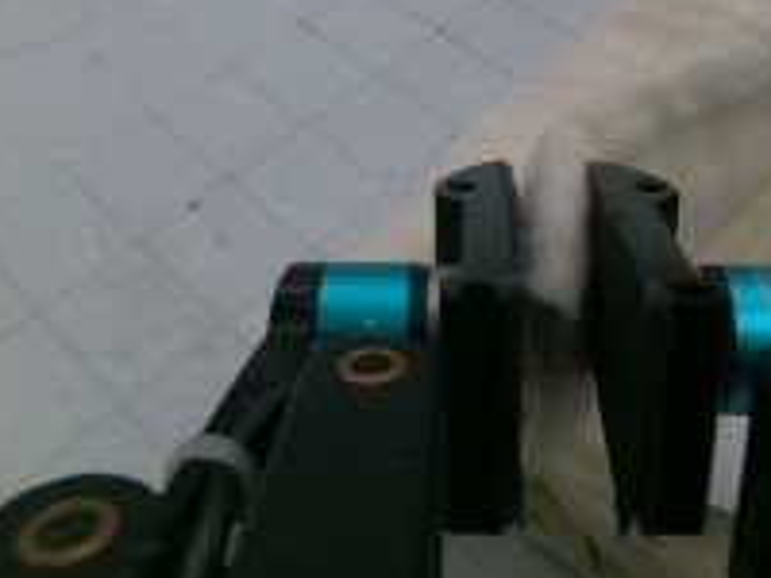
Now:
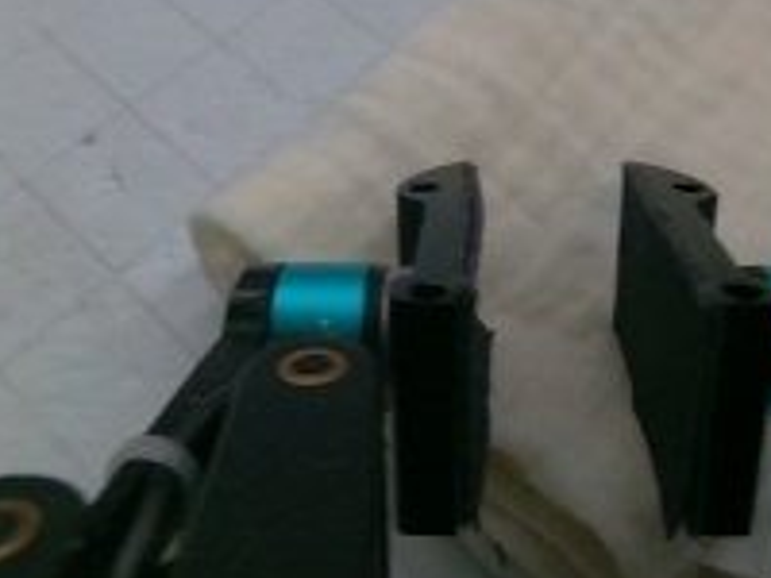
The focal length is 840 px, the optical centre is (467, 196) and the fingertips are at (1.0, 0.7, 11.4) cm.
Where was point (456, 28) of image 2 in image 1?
[513, 112]
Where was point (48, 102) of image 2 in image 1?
[157, 172]
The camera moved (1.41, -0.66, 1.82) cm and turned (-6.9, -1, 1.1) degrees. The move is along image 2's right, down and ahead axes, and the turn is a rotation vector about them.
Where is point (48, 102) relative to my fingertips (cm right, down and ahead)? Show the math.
Match in image 1: (157, 172)
Lens distortion: small
Corrected for the turn = (157, 172) rotated by (6.9, 1, -1.1) degrees = (169, 76)
Shift in x = 169 - 48 = 121 px
Pixels from centre = 169 - 467 = -298 px
Depth = (focal length × move right - pixels from centre × move ahead) / shift = (840 × 1.41 - (-298) × 1.82) / 121 = (1184.4 - (-542.36)) / 121 = 1726.76 / 121 = 14.3 cm
Right of the camera = (x - centre x) × depth / focal length = (48 - 467) × 14.3 / 840 = -7.1 cm
Down from the camera = (y - centre y) × depth / focal length = (102 - 196) × 14.3 / 840 = -1.6 cm
From the fingertips = (right, down, depth) - fingertips = (-7.1, -1.6, 14.3) - (1.0, 0.7, 11.4) = (-8.1, -2.3, 2.9) cm
Would the fingertips close on that exact spot? no
